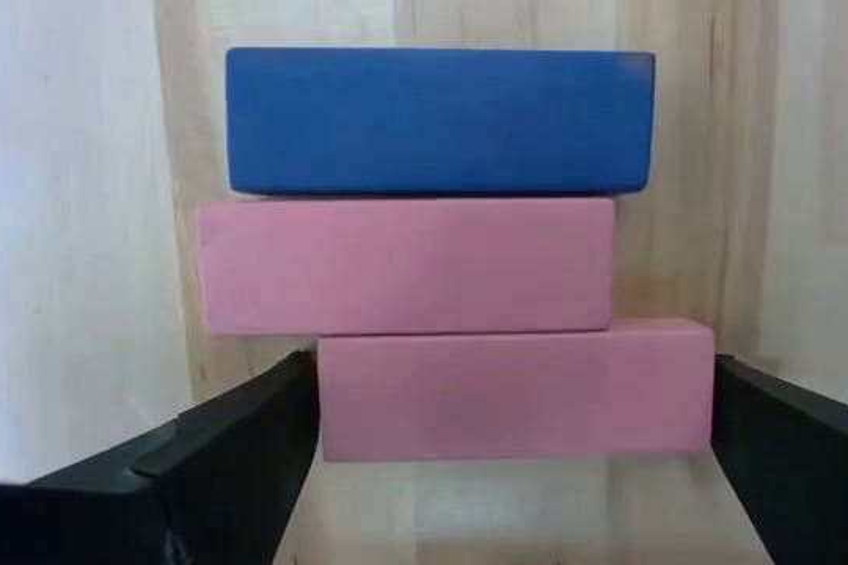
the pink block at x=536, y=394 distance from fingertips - 18 millimetres
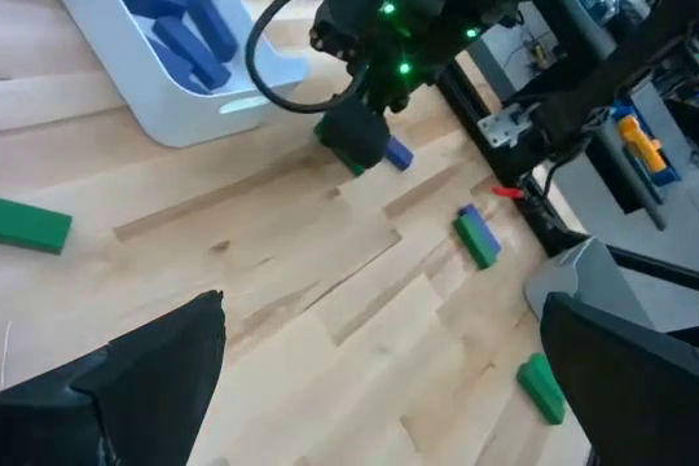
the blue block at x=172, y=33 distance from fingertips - 383 millimetres
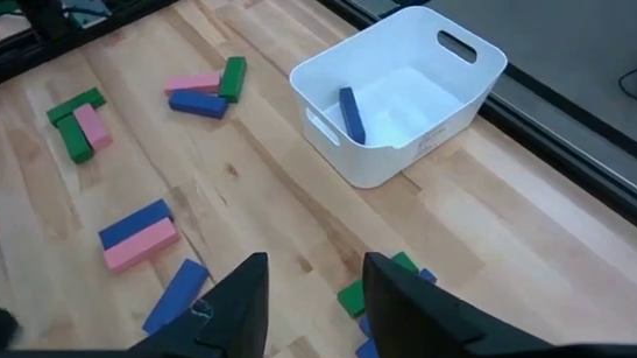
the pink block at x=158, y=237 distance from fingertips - 312 millimetres
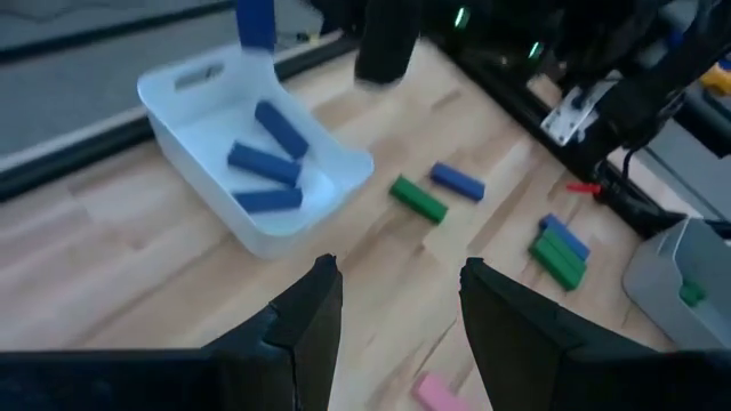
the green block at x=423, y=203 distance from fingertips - 345 millimetres
